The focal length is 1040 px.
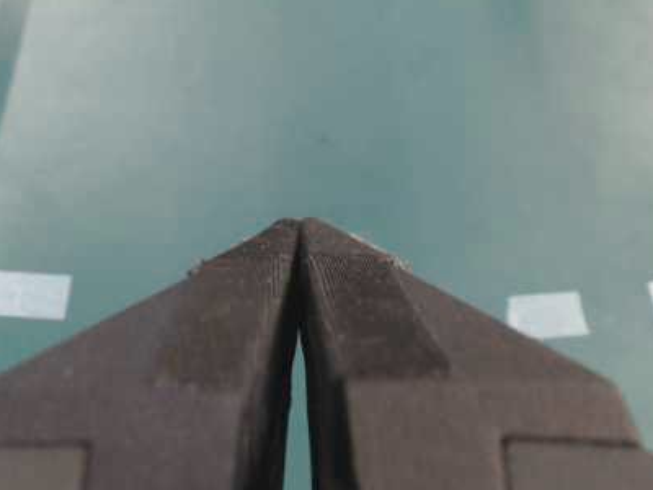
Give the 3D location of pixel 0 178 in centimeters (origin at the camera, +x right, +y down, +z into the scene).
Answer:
(-11.2, -2.3, 35.2)

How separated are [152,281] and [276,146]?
0.078 m

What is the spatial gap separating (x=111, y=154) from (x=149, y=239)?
43mm

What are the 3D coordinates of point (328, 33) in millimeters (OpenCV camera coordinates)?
(1, -88, 429)

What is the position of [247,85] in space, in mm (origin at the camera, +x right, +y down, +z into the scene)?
(-31, -62, 400)

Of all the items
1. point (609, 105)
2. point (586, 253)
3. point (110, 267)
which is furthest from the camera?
point (609, 105)

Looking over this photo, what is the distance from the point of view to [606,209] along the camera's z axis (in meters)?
0.380

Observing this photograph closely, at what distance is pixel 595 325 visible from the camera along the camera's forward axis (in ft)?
1.125

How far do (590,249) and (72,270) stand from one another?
0.578 feet

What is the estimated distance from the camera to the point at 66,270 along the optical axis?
0.329 meters

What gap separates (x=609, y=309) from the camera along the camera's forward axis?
0.348 metres

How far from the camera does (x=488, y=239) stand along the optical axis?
0.363m

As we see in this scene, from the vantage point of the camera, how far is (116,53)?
40.4 cm

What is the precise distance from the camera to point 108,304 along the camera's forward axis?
32.3 centimetres

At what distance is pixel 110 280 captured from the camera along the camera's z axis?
329 millimetres

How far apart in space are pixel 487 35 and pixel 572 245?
0.118 metres

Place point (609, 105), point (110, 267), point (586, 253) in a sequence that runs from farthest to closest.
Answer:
1. point (609, 105)
2. point (586, 253)
3. point (110, 267)

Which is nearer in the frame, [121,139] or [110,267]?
[110,267]

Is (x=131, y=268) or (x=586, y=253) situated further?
(x=586, y=253)

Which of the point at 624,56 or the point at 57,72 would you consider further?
the point at 624,56

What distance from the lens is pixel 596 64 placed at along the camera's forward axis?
437mm

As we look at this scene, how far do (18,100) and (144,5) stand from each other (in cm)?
7.6

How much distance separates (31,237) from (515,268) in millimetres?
162
